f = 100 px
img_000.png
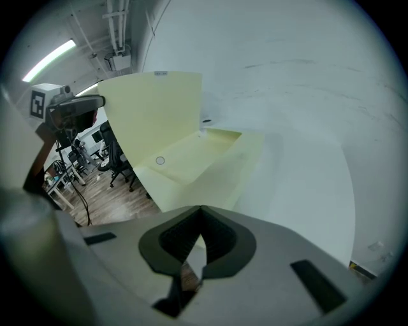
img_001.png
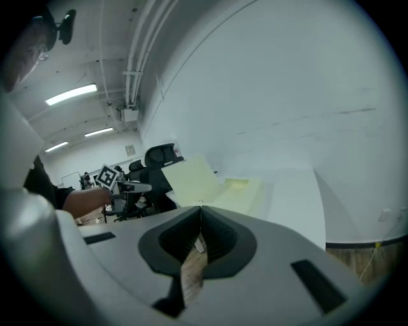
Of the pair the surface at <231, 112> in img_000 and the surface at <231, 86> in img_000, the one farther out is the surface at <231, 112> in img_000.
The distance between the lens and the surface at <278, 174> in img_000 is 20 centimeters.
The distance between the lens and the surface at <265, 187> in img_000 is 19 centimeters.
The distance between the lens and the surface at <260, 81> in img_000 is 37 centimeters.
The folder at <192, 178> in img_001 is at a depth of 55 centimeters.
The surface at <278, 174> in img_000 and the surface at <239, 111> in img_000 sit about 51 centimeters from each other.
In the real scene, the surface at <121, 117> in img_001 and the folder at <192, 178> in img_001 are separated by 423 centimeters, point to point.
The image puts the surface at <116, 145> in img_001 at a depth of 402 centimeters.
